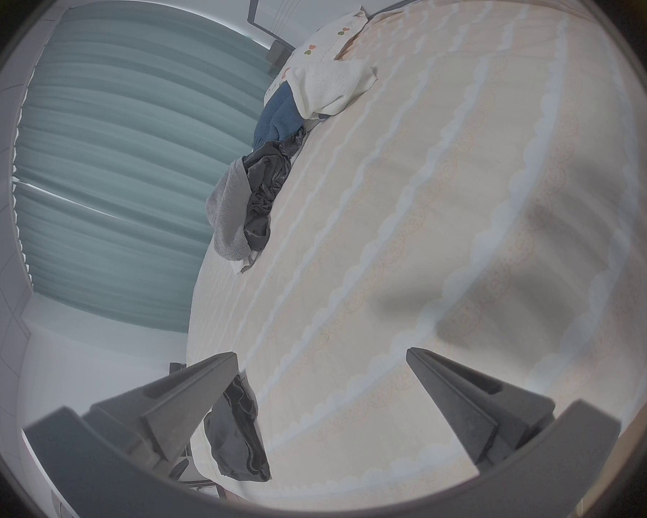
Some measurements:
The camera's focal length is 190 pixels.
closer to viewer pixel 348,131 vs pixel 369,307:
pixel 369,307
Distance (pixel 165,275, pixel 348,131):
221.5 centimeters
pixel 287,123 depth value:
32.3 centimeters
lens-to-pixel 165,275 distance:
159.4 centimeters
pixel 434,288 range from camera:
11.6 centimeters
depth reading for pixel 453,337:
9.7 centimeters
